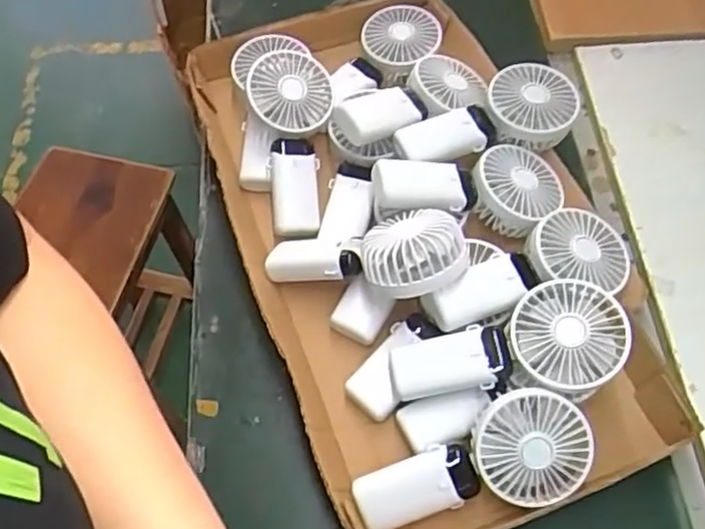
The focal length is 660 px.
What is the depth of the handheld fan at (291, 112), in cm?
66.5
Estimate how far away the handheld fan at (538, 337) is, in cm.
53.6
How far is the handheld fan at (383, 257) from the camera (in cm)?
58.4
